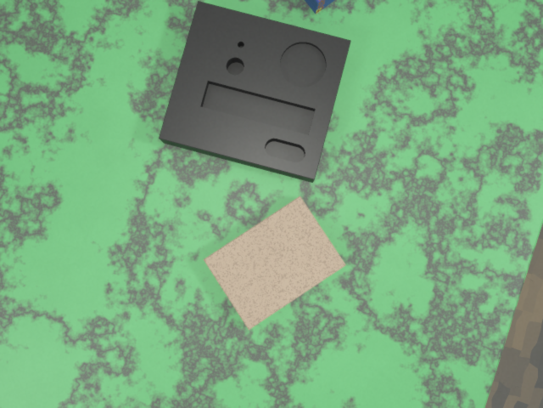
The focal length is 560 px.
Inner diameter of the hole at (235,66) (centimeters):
1.5 centimetres
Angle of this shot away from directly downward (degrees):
5 deg
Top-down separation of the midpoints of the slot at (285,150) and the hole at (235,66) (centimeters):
8.2 centimetres
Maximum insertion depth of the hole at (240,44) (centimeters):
1.1 centimetres
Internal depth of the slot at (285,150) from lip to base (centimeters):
1.4 centimetres
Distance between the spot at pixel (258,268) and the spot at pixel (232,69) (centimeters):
17.0 centimetres
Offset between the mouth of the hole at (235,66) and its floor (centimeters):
1.3 centimetres
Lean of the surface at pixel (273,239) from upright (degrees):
90 deg
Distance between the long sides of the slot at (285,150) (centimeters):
1.5 centimetres
